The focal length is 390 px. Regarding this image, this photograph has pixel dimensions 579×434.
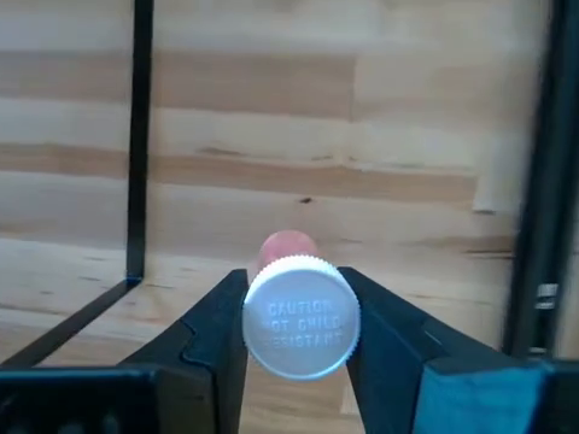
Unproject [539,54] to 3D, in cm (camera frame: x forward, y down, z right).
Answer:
(22.7, -9.0, 13.8)

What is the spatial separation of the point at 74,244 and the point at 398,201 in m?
0.20

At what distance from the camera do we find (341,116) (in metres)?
0.24

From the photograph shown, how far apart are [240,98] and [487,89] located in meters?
0.14

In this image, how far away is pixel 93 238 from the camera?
0.24 m

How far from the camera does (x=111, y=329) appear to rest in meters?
0.24

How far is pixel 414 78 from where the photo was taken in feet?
0.75

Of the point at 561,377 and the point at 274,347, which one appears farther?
the point at 274,347

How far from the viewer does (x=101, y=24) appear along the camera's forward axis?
22.6 centimetres

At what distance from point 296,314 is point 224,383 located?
2.5 cm

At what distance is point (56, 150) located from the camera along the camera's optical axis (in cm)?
23.3

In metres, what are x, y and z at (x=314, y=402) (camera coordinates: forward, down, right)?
(0.255, 0.121, 0.016)

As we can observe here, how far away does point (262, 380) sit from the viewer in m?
0.25

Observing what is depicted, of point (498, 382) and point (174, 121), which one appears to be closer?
point (498, 382)

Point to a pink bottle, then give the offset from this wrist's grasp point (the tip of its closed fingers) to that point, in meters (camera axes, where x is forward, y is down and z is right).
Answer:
[299, 322], offset (-0.025, 0.004, 0.000)

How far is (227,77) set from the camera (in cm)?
23.0

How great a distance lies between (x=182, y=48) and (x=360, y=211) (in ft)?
0.47

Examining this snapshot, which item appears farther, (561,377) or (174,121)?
(174,121)
